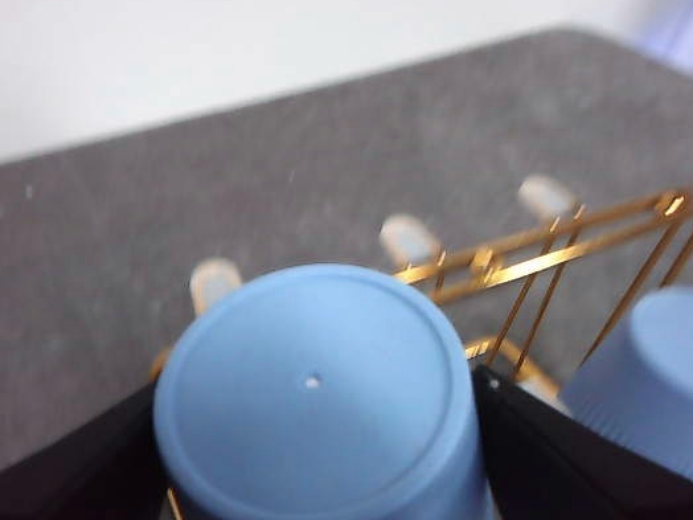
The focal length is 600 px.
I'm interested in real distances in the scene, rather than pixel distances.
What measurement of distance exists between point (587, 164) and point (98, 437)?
1.870ft

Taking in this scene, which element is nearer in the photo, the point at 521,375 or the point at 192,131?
the point at 521,375

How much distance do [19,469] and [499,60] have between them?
743 millimetres

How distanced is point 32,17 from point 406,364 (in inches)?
19.08

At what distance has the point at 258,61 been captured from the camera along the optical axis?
0.600 m

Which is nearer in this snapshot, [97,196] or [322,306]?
[322,306]

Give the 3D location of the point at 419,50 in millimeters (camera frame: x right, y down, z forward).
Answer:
(86, -247, 718)

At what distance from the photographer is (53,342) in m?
0.387

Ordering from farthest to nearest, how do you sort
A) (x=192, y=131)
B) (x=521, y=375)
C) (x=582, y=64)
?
(x=582, y=64), (x=192, y=131), (x=521, y=375)

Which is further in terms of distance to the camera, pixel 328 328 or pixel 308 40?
pixel 308 40

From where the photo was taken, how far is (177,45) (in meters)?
0.542

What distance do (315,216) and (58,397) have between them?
0.774 feet

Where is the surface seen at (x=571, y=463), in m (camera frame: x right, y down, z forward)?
(0.033, 0.030, 0.090)

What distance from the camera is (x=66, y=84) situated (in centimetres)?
50.5

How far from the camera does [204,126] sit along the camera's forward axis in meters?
0.588

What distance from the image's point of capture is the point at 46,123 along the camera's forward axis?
1.688 ft

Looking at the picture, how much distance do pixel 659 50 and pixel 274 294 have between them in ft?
3.667

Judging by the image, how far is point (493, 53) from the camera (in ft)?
2.471

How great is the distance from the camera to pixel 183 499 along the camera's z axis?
0.093 metres

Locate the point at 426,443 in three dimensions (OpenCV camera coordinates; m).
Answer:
(0.012, 0.028, 0.091)

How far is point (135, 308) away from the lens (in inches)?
16.23

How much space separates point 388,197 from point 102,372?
0.272 m

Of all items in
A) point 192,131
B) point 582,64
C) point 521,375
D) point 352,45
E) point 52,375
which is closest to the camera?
point 52,375
